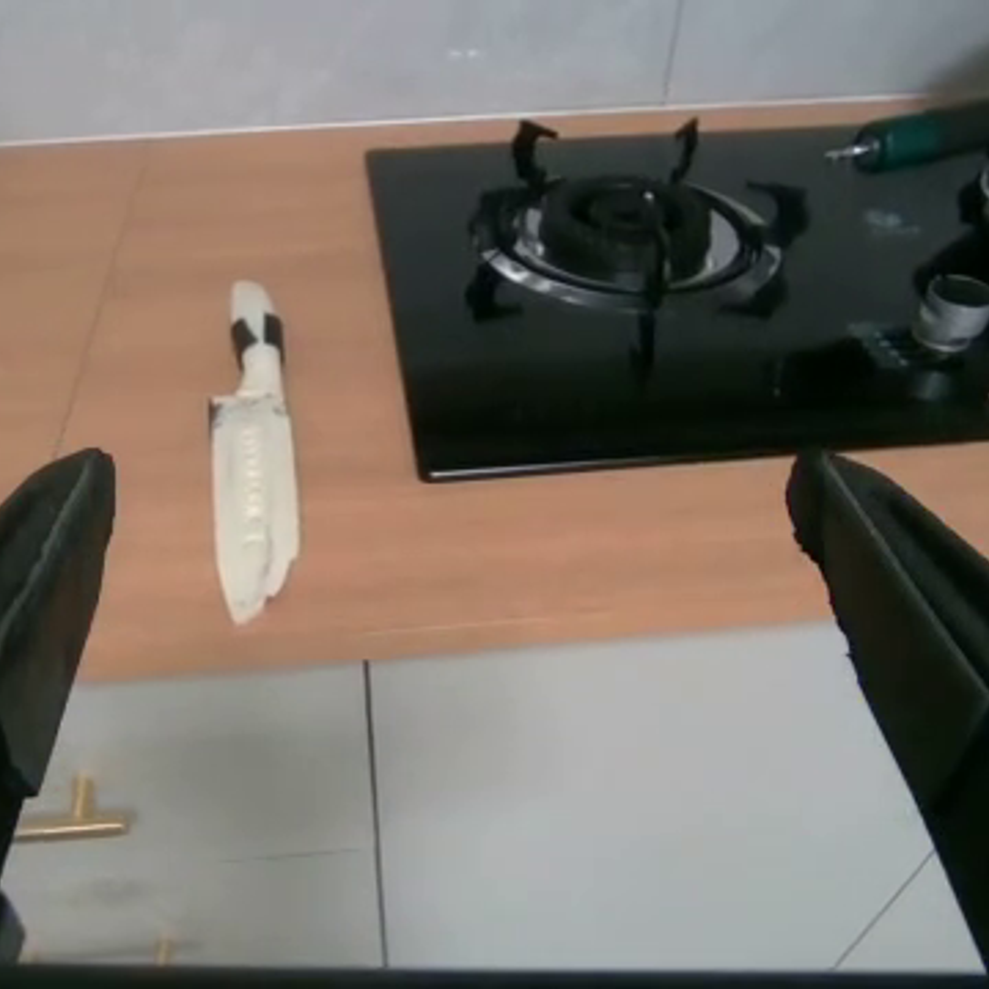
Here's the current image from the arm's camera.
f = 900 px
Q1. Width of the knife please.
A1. 3.8 cm.

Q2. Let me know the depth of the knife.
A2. 41.5 cm.

